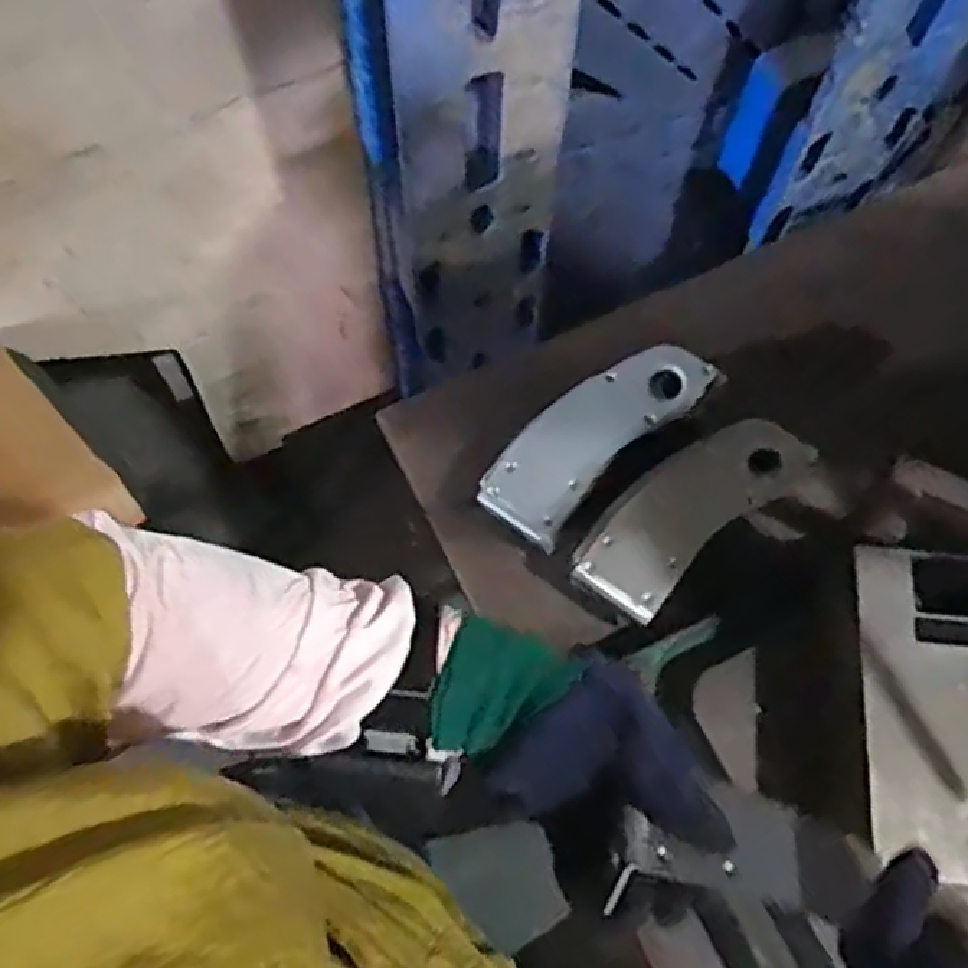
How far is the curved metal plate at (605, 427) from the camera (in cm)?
64.2
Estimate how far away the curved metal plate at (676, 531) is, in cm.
63.9
